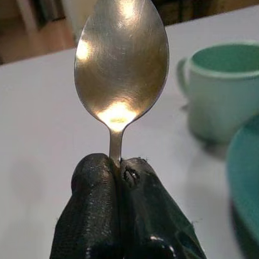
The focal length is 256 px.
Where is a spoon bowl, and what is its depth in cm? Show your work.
Pixel: (121, 58)
Endpoints: (74, 64), (168, 64)
Size in pixels = 168 - 74 = 94 px
True size ≈ 4.4 cm
Distance = focal length × true size / size in pixels = 256 × 4.4 / 94 = 12.0 cm
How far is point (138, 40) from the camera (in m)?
0.117
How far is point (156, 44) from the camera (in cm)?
11.5
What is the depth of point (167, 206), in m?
0.068
